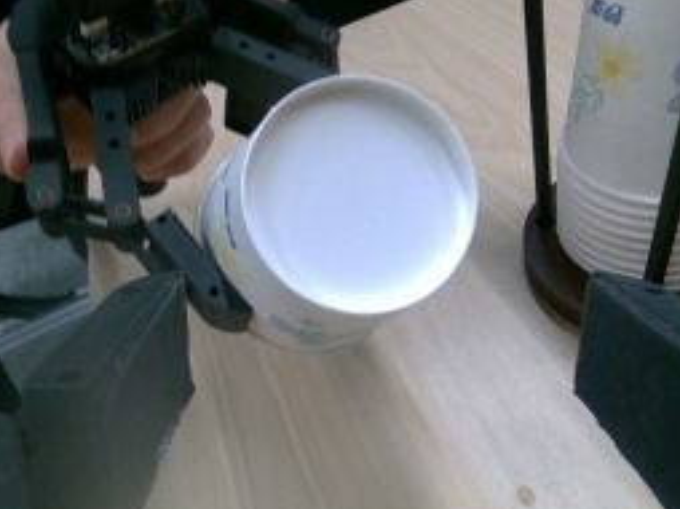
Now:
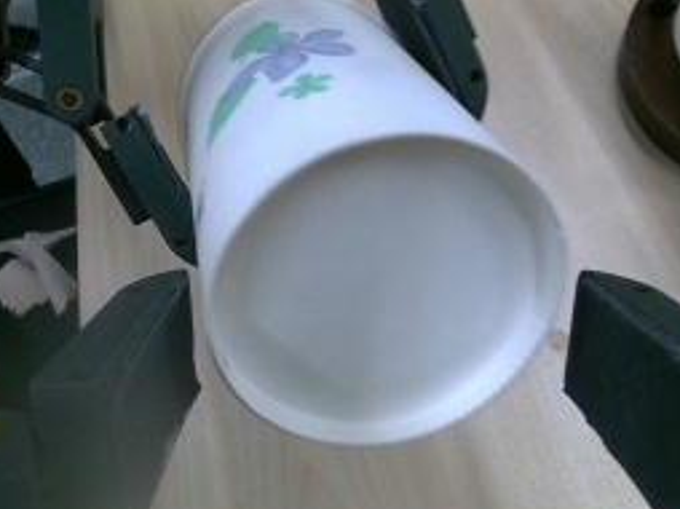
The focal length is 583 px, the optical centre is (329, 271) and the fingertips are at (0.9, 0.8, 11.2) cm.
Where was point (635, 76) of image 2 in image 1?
[538, 271]
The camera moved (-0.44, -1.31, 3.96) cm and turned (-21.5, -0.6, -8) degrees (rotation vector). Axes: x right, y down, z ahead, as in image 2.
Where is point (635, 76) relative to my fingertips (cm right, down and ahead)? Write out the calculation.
In image 1: (538, 271)
Lens distortion: small
With the camera's turn undone = (538, 271) rotated by (21.5, 0.6, 8) degrees = (573, 75)
Parallax in x = 573 − 635 = -62 px
Pixels from centre = 573 − 329 = 244 px
Depth = (focal length × move right − pixels from centre × move ahead) ÷ parallax = (583 × (-0.44) − 244 × 3.96) ÷ (-62) = (-256.52 − 966.24) ÷ (-62) = -1222.76 ÷ (-62) = 19.7 cm
Right of the camera ≈ 10.5 cm
Down from the camera ≈ -6.7 cm
From the fingertips = (right, down, depth) − fingertips = (10.5, -6.7, 19.7) − (0.9, 0.8, 11.2) = (9.6, -7.5, 8.5) cm
Between the fingers? no
